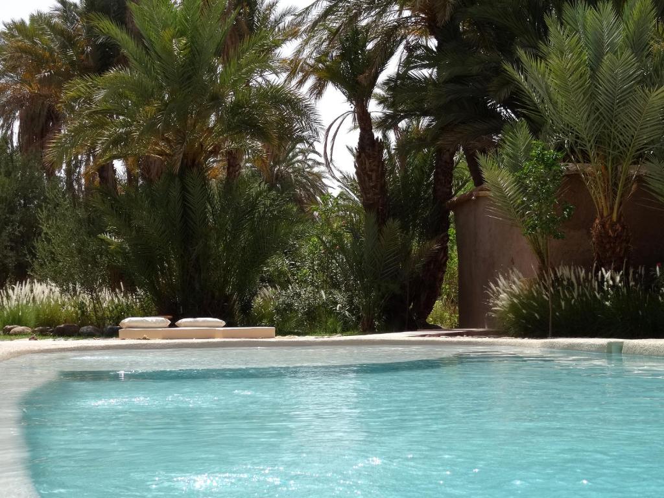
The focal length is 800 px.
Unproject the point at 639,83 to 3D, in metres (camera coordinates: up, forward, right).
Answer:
(2.61, 12.56, 4.84)

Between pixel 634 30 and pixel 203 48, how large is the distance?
767 cm

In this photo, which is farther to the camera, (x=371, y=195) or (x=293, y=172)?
(x=293, y=172)

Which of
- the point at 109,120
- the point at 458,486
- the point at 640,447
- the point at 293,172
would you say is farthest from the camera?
the point at 293,172

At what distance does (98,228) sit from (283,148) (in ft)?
14.3

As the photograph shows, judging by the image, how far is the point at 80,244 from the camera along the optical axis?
620 inches

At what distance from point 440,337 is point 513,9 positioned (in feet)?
24.5

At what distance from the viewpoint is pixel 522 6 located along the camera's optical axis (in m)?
16.0

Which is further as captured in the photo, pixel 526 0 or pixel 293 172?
pixel 293 172

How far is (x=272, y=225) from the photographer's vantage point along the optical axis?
15914 millimetres

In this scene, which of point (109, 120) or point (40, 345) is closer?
point (40, 345)

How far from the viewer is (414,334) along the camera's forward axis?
41.4 feet

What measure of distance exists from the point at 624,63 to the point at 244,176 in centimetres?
805

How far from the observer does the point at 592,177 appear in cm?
1265

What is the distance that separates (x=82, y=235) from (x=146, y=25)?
169 inches

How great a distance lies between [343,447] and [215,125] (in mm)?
12033

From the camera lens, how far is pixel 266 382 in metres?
7.16

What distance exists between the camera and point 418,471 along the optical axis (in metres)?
3.66

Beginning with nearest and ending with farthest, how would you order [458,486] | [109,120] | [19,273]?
[458,486] → [109,120] → [19,273]

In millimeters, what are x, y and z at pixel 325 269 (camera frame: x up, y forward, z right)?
(-420, 16375, -127)

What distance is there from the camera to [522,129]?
13.2 m

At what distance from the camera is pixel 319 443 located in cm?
430

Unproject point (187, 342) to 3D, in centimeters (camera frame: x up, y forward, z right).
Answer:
(-131, 1116, -202)
